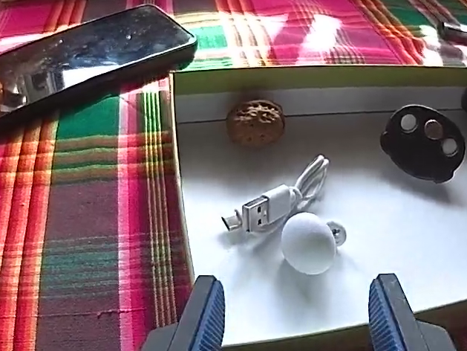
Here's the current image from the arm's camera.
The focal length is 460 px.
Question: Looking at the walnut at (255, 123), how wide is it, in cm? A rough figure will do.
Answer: Looks like 3 cm.

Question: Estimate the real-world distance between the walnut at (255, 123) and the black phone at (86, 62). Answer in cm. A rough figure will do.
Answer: Just about 13 cm.

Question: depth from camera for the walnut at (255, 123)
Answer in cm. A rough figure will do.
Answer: Approximately 23 cm.

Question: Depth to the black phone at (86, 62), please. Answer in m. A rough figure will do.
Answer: Estimated at 0.26 m.

